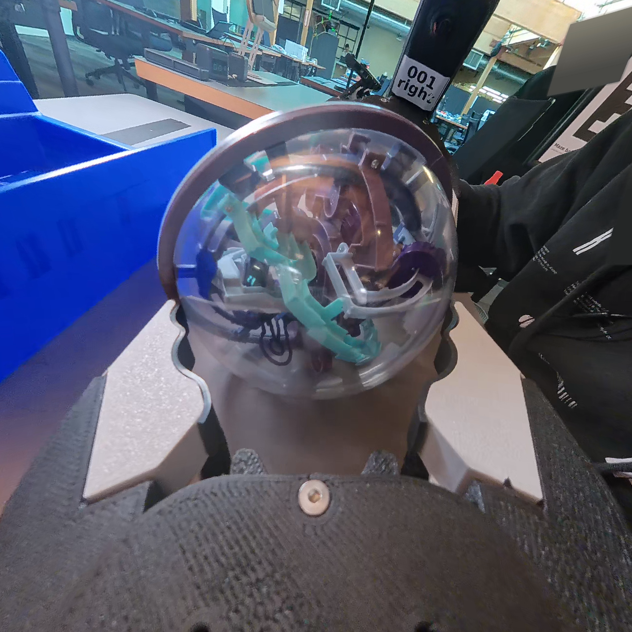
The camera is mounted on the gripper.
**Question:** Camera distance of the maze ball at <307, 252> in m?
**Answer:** 0.104 m.

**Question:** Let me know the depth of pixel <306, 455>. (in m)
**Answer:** 0.170 m.

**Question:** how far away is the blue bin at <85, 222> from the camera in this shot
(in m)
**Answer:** 0.162 m.

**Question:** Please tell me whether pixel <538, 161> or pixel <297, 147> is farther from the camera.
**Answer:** Pixel <538, 161>.

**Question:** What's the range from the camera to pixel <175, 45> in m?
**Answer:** 2.449 m.

